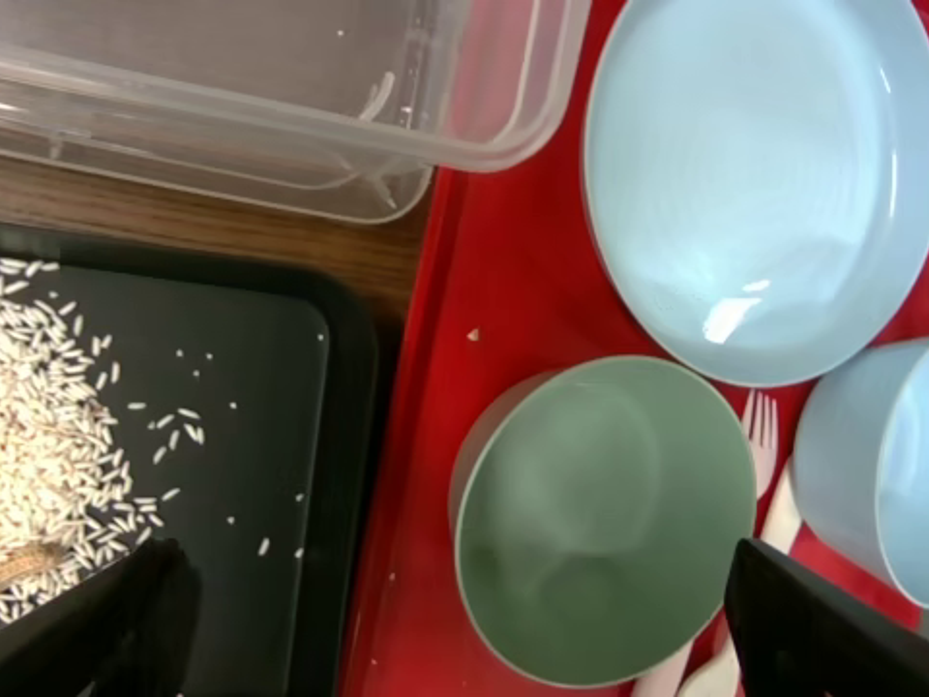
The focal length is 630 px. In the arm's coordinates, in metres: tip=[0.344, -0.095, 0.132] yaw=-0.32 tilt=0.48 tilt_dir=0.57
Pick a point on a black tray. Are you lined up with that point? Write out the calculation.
Black tray: pixel (279, 322)
Spot straight below the gripper: (354, 427)
Error right in the image ≈ -0.022 m
Error up in the image ≈ 0.031 m
Image right, in the arm's axes = (cos(yaw), sin(yaw)) = (cos(-0.32), sin(-0.32)) = (0.949, -0.315)
Image up, in the arm's axes = (-sin(yaw), cos(yaw)) = (0.315, 0.949)
Move = error right × image right + error up × image up = -0.022 × (0.949, -0.315) + 0.031 × (0.315, 0.949) = (-0.011, 0.036) m
Goal = tip + move = (0.344, -0.095) + (-0.011, 0.036) = (0.333, -0.059) m
Length of the move = √((-0.011)² + 0.036²) = 0.038 m
Lined up (within 0.02 m)? 0.038 ≥ 0.02, so no
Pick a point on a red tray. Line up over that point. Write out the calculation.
Red tray: pixel (511, 283)
Spot straight below the gripper: (354, 427)
Error right in the image ≈ 0.065 m
Error up in the image ≈ 0.046 m
Image right, in the arm's axes = (cos(yaw), sin(yaw)) = (cos(-0.32), sin(-0.32)) = (0.949, -0.315)
Image up, in the arm's axes = (-sin(yaw), cos(yaw)) = (0.315, 0.949)
Move = error right × image right + error up × image up = 0.065 × (0.949, -0.315) + 0.046 × (0.315, 0.949) = (0.076, 0.023) m
Goal = tip + move = (0.344, -0.095) + (0.076, 0.023) = (0.420, -0.072) m
Length of the move = √(0.076² + 0.023²) = 0.079 m
Lined up already (within 0.02 m)? 0.079 ≥ 0.02, so no
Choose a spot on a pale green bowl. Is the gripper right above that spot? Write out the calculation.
Pale green bowl: pixel (602, 494)
Spot straight below the gripper: (354, 427)
Error right in the image ≈ 0.109 m
Error up in the image ≈ -0.043 m
Image right, in the arm's axes = (cos(yaw), sin(yaw)) = (cos(-0.32), sin(-0.32)) = (0.949, -0.315)
Image up, in the arm's axes = (-sin(yaw), cos(yaw)) = (0.315, 0.949)
Move = error right × image right + error up × image up = 0.109 × (0.949, -0.315) + (-0.043) × (0.315, 0.949) = (0.090, -0.075) m
Goal = tip + move = (0.344, -0.095) + (0.090, -0.075) = (0.434, -0.170) m
Length of the move = √(0.090² + (-0.075)²) = 0.117 m
Lined up (within 0.02 m)? 0.117 ≥ 0.02, so no
